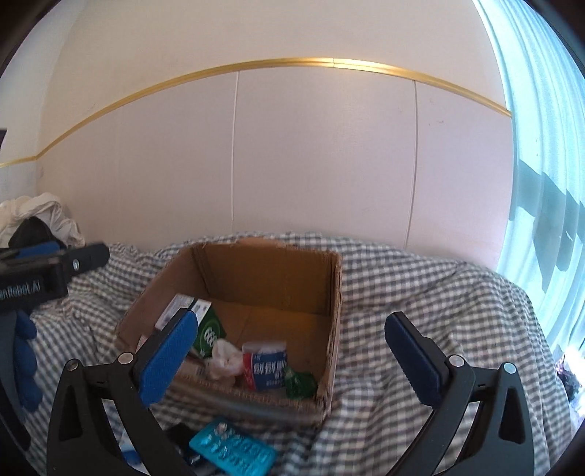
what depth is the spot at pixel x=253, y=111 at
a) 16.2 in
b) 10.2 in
a
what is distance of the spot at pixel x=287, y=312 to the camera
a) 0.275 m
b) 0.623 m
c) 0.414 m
c
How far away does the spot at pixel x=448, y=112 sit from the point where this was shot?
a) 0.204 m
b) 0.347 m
b
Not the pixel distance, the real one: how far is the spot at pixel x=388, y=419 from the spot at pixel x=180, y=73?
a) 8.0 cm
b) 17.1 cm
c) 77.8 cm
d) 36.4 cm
c
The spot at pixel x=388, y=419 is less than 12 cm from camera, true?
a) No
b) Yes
a
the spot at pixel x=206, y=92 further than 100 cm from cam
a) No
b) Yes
a
